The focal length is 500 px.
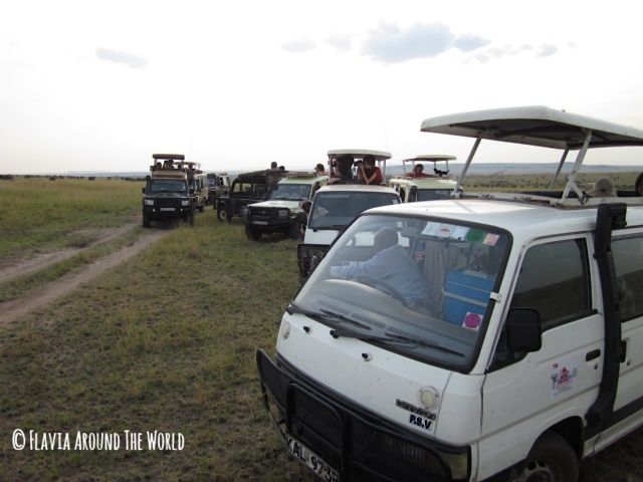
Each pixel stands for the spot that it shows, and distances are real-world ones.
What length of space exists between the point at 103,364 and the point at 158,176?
16304 mm

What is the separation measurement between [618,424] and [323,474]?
2.02 m

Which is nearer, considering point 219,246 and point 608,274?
point 608,274

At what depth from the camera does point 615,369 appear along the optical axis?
9.88 feet

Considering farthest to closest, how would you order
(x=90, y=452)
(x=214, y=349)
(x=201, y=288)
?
1. (x=201, y=288)
2. (x=214, y=349)
3. (x=90, y=452)

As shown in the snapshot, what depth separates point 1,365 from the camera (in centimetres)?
532

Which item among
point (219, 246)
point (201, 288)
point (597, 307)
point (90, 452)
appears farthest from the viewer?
point (219, 246)

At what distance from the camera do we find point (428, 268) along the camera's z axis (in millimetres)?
3088

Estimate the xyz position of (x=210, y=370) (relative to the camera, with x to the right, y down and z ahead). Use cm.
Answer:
(-115, 134, 514)

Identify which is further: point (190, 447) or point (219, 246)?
point (219, 246)

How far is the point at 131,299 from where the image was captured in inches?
317

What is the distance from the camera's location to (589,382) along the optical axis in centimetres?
294

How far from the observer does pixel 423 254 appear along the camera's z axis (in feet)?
10.4

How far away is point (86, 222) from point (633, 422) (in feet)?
70.2

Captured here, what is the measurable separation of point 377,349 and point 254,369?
2837mm

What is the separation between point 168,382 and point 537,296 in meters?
3.61

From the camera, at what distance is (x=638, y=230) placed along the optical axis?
11.5 ft

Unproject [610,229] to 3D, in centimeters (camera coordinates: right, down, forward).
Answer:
(173, -7, 297)

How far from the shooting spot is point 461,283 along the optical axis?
112 inches

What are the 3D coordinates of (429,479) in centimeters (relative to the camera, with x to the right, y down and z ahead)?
(50, 110, 229)

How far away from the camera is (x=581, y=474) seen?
3436 mm

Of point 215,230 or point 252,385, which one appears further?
point 215,230

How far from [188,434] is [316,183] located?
12.3 meters
